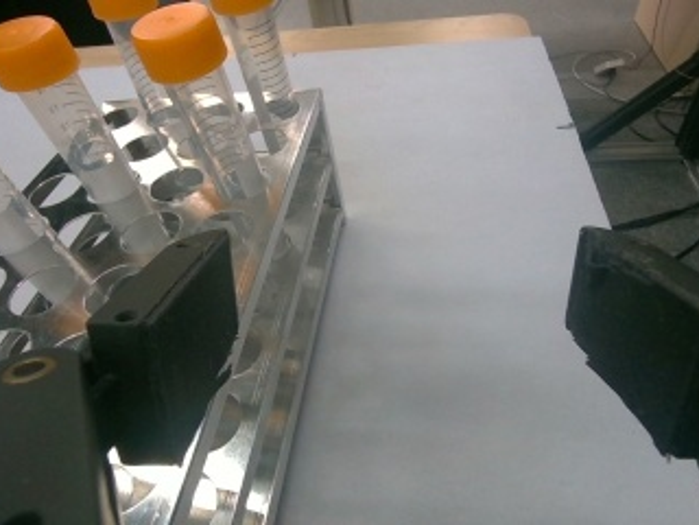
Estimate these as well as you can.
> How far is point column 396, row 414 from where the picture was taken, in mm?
177 mm.
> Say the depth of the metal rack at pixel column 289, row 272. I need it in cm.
17.6 cm.
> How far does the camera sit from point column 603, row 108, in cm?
144.6 cm.
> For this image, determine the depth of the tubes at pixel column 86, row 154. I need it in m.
0.148 m.
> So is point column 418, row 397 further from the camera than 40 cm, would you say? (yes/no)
No.
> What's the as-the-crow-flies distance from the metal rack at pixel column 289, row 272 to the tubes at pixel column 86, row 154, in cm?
7.5 cm.
